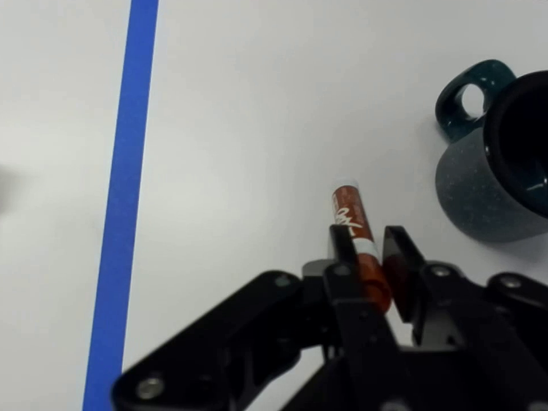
> Find the distance between the surface at (x=312, y=48) and the camera.
36.9cm
> Could you estimate how far the surface at (x=72, y=204) is from the camera?
32.8cm
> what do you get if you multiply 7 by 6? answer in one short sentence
7 times 6 is 42.
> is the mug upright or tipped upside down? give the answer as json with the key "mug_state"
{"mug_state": "upright"}
> Is the marker at (x=350, y=209) further back in the scene than the mug at (x=483, y=196)? True or false?
false
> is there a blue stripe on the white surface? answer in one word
yes
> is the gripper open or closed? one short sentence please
the gripper is mostly closed, with its fingers close together.
